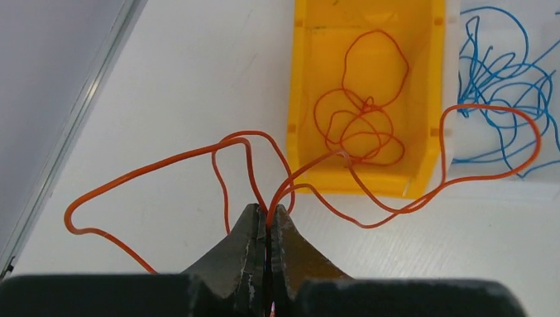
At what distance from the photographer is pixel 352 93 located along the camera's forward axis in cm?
36.5

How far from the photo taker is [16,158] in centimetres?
42.5

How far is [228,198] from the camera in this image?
387 millimetres

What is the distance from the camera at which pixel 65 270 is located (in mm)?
412

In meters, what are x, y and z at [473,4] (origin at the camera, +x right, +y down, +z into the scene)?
(0.163, -0.130, 0.306)

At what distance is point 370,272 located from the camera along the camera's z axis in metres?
0.359

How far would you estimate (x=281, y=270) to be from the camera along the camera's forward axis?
0.080 metres

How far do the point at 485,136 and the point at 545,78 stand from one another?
7.8 centimetres

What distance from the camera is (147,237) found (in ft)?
1.308

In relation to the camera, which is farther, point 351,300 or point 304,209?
point 304,209

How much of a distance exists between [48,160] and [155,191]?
0.154 m

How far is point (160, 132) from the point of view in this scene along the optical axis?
404mm

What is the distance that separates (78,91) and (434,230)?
0.435 m

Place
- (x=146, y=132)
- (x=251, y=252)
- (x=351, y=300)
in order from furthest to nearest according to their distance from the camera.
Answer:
(x=146, y=132) → (x=251, y=252) → (x=351, y=300)

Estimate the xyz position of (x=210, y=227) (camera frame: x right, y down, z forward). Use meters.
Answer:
(-0.076, 0.075, 0.388)

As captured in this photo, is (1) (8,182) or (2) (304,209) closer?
(2) (304,209)

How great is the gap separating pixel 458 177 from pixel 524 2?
0.525ft

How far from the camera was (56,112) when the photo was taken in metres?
0.439

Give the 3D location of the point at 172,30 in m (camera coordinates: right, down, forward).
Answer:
(-0.123, -0.146, 0.410)

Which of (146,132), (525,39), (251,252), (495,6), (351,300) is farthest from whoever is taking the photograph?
(146,132)

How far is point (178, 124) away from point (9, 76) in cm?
17.9

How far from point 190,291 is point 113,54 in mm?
454

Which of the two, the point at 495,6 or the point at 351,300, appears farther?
the point at 495,6
